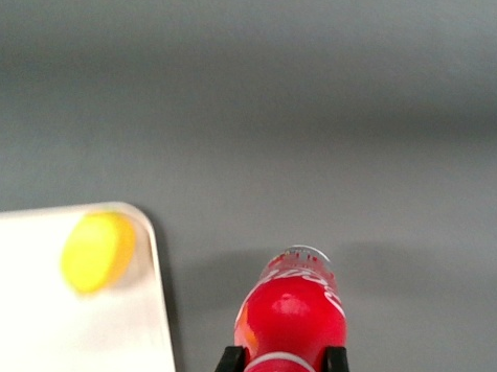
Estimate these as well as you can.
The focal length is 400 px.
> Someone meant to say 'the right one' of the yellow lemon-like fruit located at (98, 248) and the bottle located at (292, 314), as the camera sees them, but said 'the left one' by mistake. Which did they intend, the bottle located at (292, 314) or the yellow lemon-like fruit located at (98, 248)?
The bottle.
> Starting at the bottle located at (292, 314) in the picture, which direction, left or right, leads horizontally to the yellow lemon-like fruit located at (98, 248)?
Left.
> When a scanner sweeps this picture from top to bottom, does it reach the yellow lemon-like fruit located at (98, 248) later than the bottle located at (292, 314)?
No.
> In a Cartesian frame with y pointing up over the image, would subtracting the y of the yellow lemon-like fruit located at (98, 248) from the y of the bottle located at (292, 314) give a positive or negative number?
Negative.
